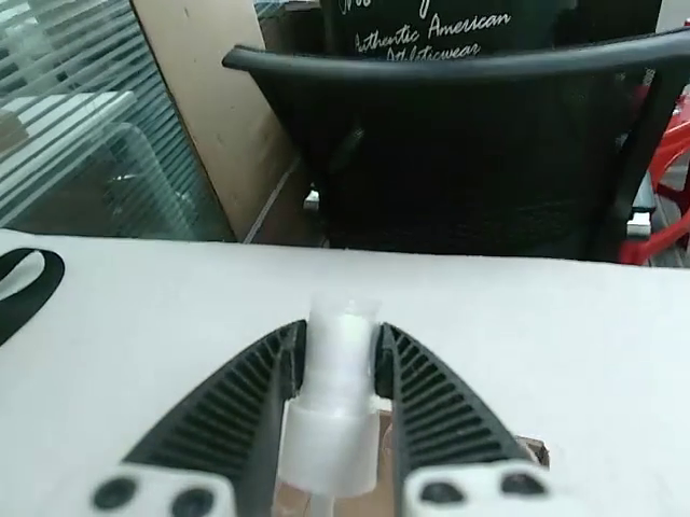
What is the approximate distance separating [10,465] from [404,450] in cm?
46.3

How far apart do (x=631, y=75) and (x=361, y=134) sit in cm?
27.6

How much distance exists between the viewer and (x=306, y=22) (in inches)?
64.24

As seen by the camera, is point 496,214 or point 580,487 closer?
point 580,487

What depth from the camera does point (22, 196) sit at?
32.85 inches

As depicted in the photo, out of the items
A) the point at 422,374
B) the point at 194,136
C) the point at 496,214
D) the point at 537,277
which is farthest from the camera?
the point at 194,136

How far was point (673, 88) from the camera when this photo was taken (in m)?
0.458

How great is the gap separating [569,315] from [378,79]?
278 millimetres

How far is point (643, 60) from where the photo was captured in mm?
414

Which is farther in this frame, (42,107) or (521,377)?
(42,107)

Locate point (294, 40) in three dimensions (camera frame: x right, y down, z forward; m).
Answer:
(-0.203, -0.744, 1.658)

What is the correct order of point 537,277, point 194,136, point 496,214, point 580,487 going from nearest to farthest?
point 580,487, point 537,277, point 496,214, point 194,136

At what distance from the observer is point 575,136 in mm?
526

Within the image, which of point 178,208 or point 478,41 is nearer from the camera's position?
point 478,41

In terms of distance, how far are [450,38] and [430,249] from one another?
361mm

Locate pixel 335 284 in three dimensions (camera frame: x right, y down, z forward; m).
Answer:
(-0.020, 0.028, 0.511)

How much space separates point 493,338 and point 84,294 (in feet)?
1.503

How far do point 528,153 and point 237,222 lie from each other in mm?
937

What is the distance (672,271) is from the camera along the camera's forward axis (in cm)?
44.8

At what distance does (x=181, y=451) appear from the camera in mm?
80

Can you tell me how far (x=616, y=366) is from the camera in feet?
1.276

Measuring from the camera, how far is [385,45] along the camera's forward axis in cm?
84.0

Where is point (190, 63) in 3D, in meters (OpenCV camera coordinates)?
(-0.380, -0.454, 1.129)
